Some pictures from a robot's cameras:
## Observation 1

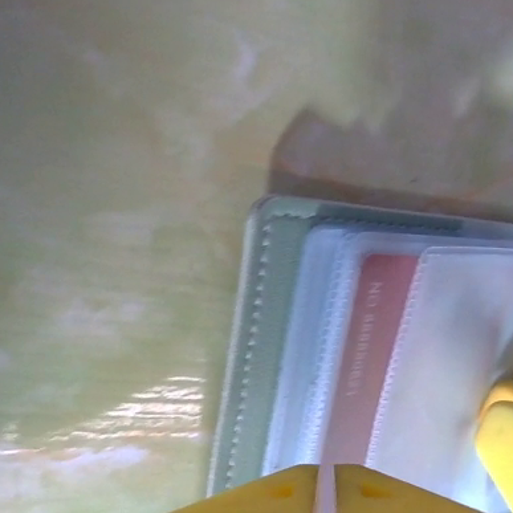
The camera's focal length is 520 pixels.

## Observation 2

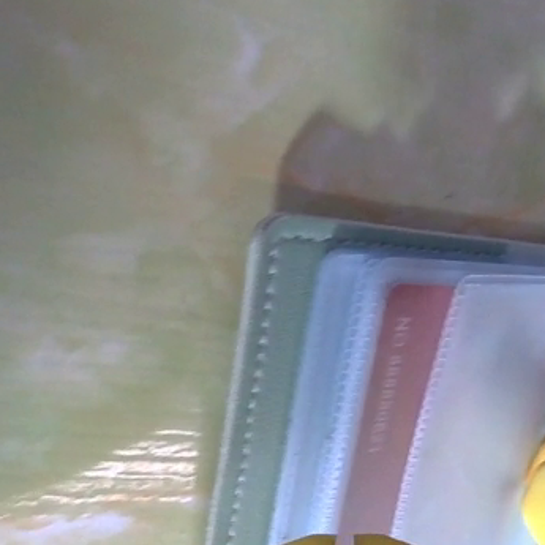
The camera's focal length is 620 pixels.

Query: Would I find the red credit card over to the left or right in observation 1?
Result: right
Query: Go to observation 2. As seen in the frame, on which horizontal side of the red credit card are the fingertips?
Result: left
